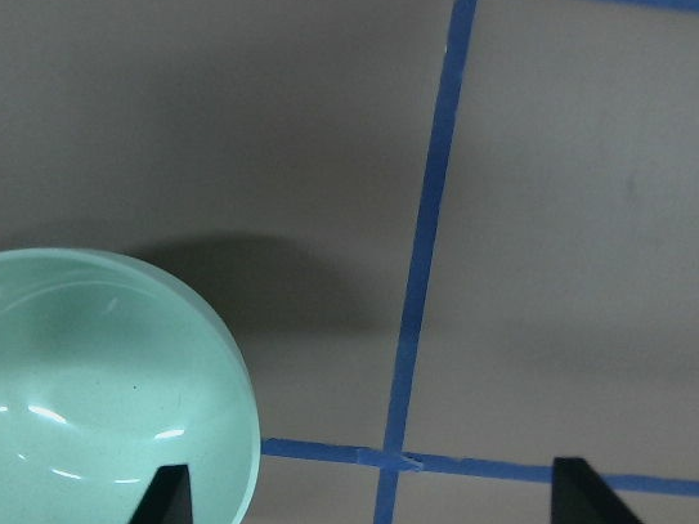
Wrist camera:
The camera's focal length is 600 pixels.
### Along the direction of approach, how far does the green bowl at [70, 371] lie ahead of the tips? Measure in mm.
117

